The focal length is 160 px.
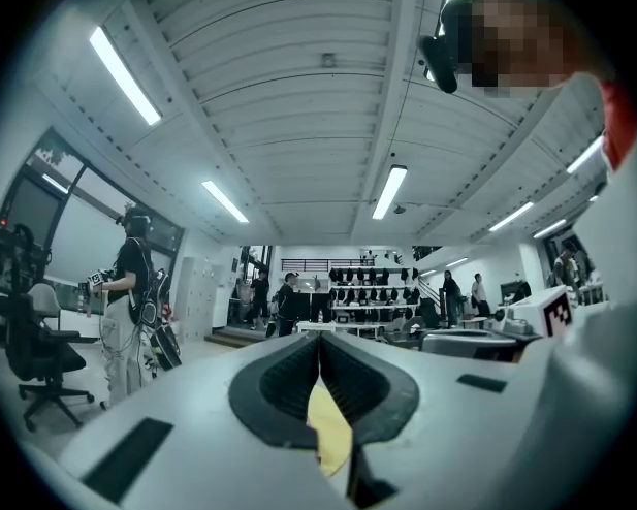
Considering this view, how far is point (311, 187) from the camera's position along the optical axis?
244.9 centimetres

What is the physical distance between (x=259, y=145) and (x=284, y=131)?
1.253ft

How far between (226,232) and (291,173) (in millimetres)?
2983

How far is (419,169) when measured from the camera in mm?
1893

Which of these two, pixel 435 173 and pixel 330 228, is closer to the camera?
pixel 435 173

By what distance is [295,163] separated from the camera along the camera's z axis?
1.975 m

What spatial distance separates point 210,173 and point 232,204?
0.650 meters

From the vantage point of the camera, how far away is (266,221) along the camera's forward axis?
319.4cm

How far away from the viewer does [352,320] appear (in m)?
3.121

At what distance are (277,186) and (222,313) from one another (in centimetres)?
341.6

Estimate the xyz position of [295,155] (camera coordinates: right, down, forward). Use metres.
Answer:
(-0.297, -1.322, 1.836)

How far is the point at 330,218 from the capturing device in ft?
10.992

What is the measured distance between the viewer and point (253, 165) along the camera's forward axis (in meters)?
1.968

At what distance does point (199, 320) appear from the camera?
274.1 cm

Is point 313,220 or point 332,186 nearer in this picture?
point 332,186

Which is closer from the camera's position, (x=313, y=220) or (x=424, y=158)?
(x=424, y=158)

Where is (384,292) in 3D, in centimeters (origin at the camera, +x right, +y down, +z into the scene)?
(134.5, 76.9, 299.0)

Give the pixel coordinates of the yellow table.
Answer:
(329, 434)
